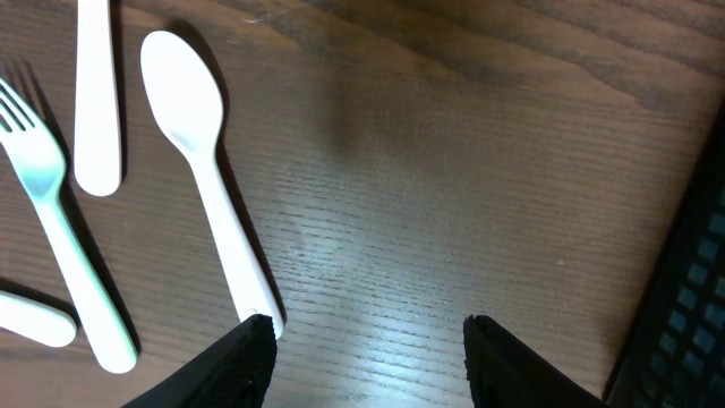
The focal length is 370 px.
Depth estimate for pixel (334,286), please. Answer in centimeters.
=> around 19.7 cm
Along the viewing direction, how far away is pixel (82,350) in centimeters?
=> around 20.9 cm
For this image, determine the depth of pixel (639,302). Answer in centimeters.
=> around 19.7 cm
Please report the distance between the lens and pixel (365,18). Answer in centimeters.
=> around 16.6 cm
What distance is pixel (28,240) from the camera at in centimeters?
=> around 19.3 cm
Depth of pixel (56,237) from the viewer in centimeters?
=> around 18.5 cm
What's the length of the vector from pixel (308,120) to pixel (639,302) in centimeters?
=> around 20.0 cm
